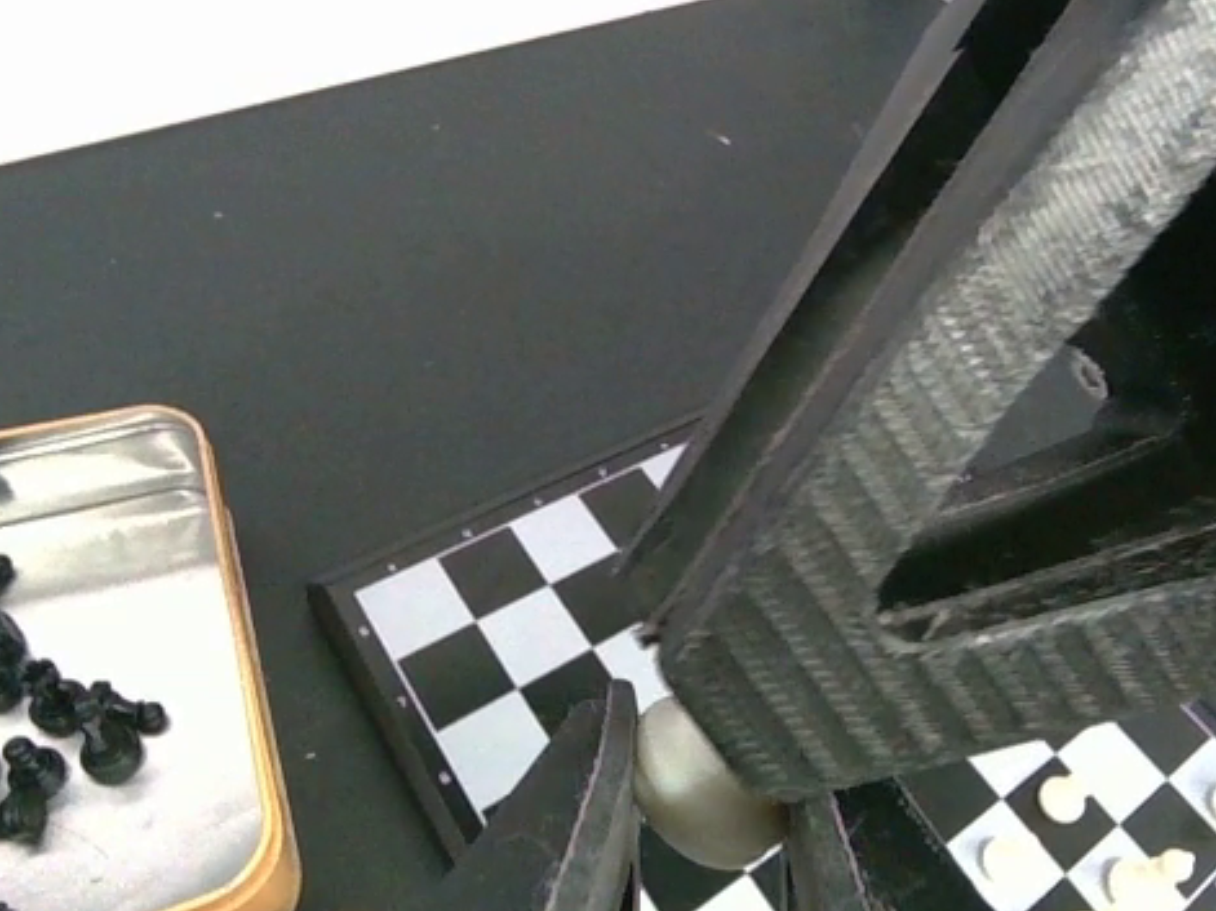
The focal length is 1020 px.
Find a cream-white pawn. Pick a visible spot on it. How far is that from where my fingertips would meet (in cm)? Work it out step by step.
Where the fingertips would meet: at (715, 760), depth: about 9.6 cm
Cream-white pawn: at (695, 803), depth: about 8.0 cm
Ahead = object depth - fingertip depth = 8.0 - 9.6 = -1.6 cm
Right of the fingertips: about -0.2 cm
Down from the fingertips: about -0.2 cm
Straight-line distance = sqrt(ahead^2 + right^2 + down^2) = sqrt((-1.6)^2 + (-0.2)^2 + (-0.2)^2) = 1.6 cm
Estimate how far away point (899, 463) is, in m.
0.068
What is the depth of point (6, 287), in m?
0.461
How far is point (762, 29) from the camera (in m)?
0.752
